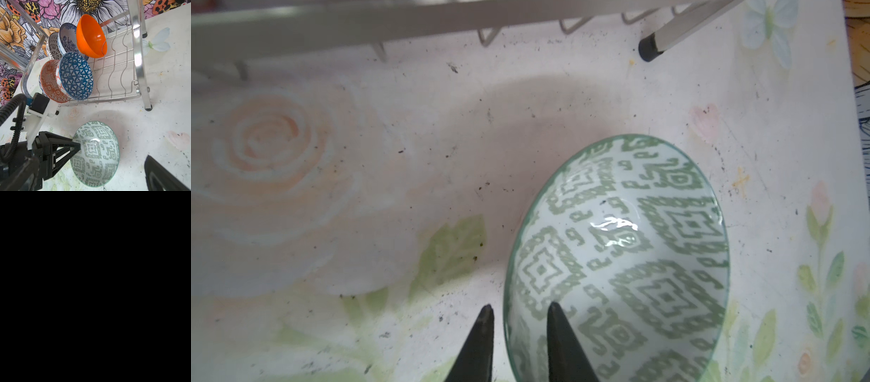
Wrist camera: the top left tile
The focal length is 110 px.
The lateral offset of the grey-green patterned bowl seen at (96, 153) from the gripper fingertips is 1.6 cm to the right.
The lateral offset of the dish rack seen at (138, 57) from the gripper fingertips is 7.0 cm to the right.
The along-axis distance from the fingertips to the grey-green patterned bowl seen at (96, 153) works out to 12.0 cm.
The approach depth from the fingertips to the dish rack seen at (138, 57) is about 10.1 cm.
